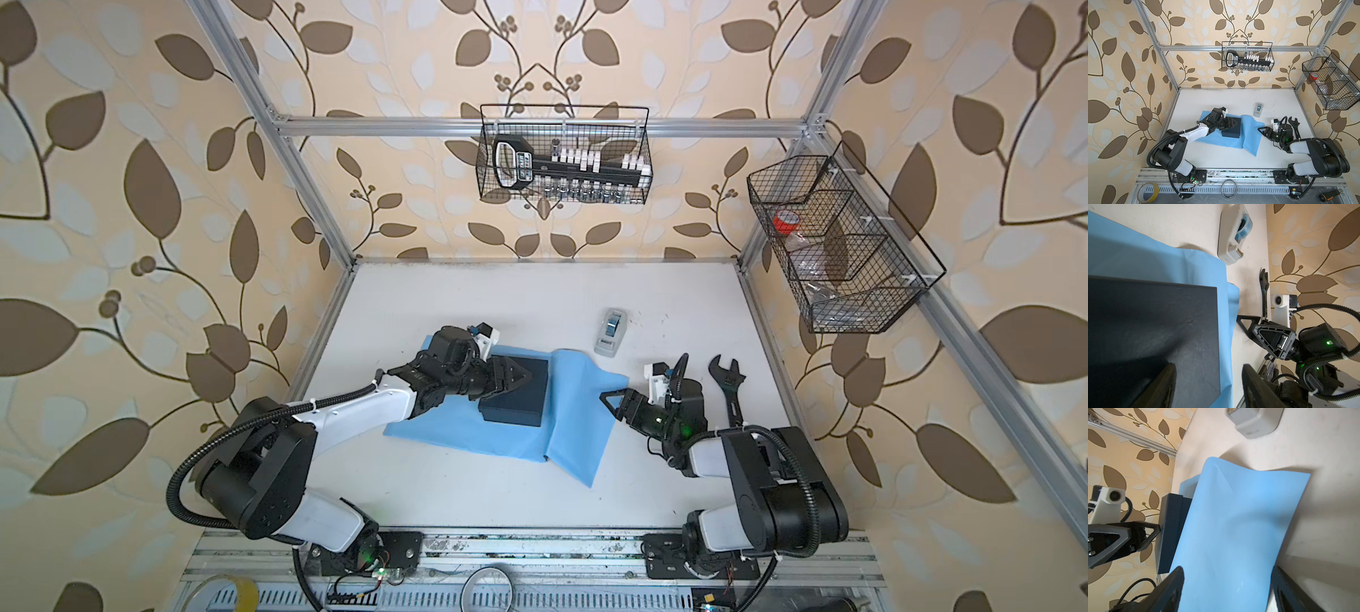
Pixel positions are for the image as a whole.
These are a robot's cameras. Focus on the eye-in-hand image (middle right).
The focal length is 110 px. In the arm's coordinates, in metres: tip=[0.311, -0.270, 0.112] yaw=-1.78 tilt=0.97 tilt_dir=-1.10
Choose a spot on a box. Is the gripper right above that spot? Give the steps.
Box: at (1134, 327)
Where the gripper would land: (1189, 363)
Error right in the picture ≈ -0.048 m
Error up in the picture ≈ 0.036 m
Picture right, in the arm's axes = (cos(yaw), sin(yaw)) = (cos(-1.78), sin(-1.78)) = (-0.208, -0.978)
Picture up, in the arm's axes = (-sin(yaw), cos(yaw)) = (0.978, -0.208)
Move = error right × picture right + error up × picture up = -0.048 × (-0.208, -0.978) + 0.036 × (0.978, -0.208) = (0.045, 0.039) m
Target = tip + move = (0.311, -0.270) + (0.045, 0.039) = (0.356, -0.231) m
Length of the move = √(0.045² + 0.039²) = 0.060 m
Lined up (within 0.02 m)? 0.060 ≥ 0.02, so no
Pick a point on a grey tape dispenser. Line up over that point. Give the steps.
Grey tape dispenser: at (1233, 236)
Where the gripper would land: (1189, 363)
Error right in the picture ≈ 0.142 m
Error up in the picture ≈ 0.207 m
Picture right, in the arm's axes = (cos(yaw), sin(yaw)) = (cos(-1.78), sin(-1.78)) = (-0.208, -0.978)
Picture up, in the arm's axes = (-sin(yaw), cos(yaw)) = (0.978, -0.208)
Move = error right × picture right + error up × picture up = 0.142 × (-0.208, -0.978) + 0.207 × (0.978, -0.208) = (0.173, -0.182) m
Target = tip + move = (0.311, -0.270) + (0.173, -0.182) = (0.484, -0.452) m
Length of the move = √(0.173² + (-0.182)²) = 0.251 m
Lined up before moving (within 0.02 m)? 0.251 ≥ 0.02, so no
